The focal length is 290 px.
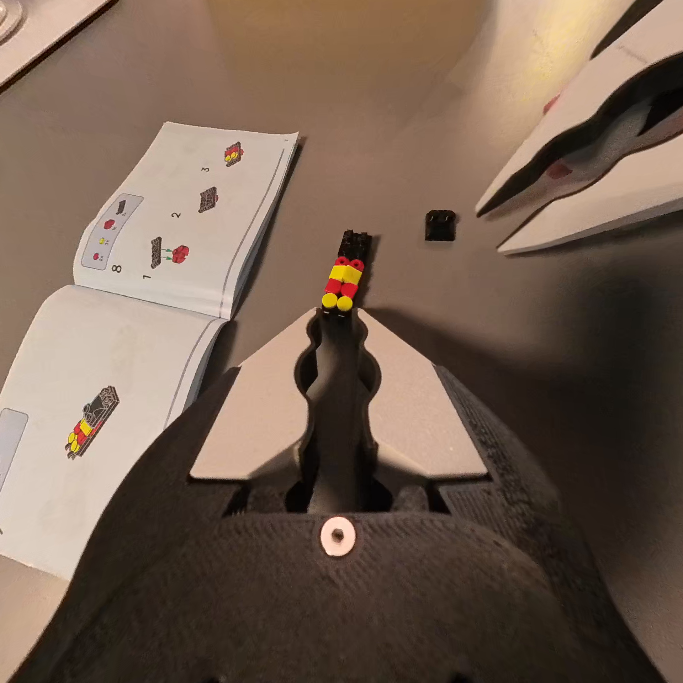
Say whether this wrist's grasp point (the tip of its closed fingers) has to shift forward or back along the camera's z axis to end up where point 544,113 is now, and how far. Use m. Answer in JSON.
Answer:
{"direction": "forward", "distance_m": 0.029}

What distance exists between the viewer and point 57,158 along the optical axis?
0.684ft

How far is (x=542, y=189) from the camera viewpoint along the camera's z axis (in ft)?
0.554

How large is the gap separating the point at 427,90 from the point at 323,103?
0.239 feet

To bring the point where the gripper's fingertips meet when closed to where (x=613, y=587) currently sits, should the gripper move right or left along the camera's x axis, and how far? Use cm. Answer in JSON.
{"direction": "right", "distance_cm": 10.7}

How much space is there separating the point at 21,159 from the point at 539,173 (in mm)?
341

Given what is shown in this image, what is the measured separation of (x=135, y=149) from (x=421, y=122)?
0.202 meters

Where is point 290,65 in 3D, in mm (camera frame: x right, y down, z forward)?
(-39, -210, 219)

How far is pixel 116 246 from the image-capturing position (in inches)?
6.64

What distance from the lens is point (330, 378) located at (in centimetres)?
14.7

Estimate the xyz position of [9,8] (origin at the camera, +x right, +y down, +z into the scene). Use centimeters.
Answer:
(-29.8, -29.8, 25.7)

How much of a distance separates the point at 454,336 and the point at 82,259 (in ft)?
0.715

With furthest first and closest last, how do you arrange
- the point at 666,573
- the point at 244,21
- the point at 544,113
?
the point at 244,21, the point at 544,113, the point at 666,573

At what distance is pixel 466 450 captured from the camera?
2.73 inches

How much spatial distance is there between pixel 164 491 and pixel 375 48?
0.303m

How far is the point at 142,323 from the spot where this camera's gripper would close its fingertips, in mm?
106

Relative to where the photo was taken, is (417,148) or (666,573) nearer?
(666,573)

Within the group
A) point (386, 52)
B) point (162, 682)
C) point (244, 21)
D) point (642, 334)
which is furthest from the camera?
point (244, 21)

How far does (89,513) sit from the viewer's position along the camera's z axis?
132 millimetres

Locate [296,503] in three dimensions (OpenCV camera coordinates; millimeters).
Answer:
(-20, 73, 129)

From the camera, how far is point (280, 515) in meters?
0.053

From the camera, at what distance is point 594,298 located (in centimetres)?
14.8

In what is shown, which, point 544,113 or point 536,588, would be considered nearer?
point 536,588

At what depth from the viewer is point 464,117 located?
190 mm

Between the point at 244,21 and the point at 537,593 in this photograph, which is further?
the point at 244,21

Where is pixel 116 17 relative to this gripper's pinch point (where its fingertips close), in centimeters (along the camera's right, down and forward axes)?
(-20.1, -27.3, 10.3)

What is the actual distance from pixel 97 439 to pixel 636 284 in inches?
11.10
